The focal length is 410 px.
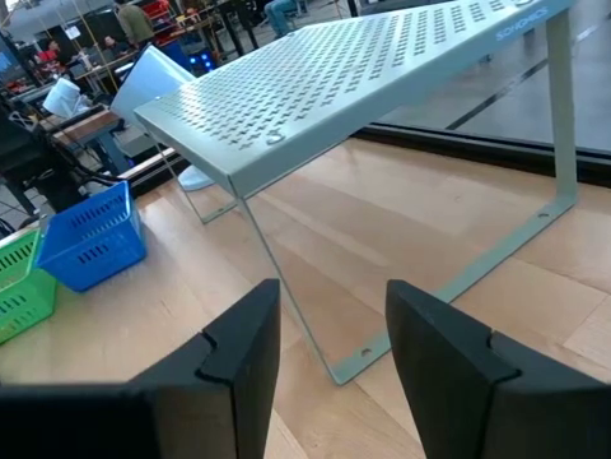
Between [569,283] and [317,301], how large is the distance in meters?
0.170

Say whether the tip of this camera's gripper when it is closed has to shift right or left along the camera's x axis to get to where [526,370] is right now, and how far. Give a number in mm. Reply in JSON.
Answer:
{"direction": "right", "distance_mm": 24}

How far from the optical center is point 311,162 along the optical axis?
21.51 inches

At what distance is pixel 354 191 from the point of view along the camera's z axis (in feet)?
1.460

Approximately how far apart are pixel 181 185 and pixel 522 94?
2276mm

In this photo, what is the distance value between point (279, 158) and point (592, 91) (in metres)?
2.534

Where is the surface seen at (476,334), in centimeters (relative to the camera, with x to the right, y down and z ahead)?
(3.0, 1.9, 7.4)

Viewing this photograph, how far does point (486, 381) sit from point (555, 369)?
11mm

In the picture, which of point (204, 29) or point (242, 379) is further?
point (204, 29)

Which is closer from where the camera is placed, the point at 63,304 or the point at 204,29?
the point at 63,304

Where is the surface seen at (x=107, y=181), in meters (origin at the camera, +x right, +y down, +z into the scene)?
(-0.328, -0.079, 0.679)

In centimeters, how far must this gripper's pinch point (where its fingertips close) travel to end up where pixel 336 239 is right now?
27.6

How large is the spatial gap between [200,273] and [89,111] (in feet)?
5.790

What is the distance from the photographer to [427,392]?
82mm

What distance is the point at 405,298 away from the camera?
0.092 metres

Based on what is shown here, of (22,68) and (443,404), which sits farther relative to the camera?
(22,68)

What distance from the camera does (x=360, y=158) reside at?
1.661ft

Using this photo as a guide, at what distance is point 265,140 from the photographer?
195 mm

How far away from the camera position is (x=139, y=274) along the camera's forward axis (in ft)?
1.510

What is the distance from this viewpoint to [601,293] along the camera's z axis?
24.4 centimetres

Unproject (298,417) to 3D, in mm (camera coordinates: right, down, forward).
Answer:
(-4, 112, 247)

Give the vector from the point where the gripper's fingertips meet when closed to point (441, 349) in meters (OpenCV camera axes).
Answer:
(0.015, 0.004, -0.034)

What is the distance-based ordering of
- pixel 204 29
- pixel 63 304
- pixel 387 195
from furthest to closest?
pixel 204 29
pixel 63 304
pixel 387 195

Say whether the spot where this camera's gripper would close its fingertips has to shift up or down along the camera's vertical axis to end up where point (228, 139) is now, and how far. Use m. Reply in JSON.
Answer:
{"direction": "up", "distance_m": 0.066}

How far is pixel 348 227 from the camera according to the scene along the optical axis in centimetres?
39.4

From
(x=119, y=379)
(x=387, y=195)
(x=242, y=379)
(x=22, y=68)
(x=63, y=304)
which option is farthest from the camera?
(x=22, y=68)

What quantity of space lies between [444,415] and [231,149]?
15.9 cm
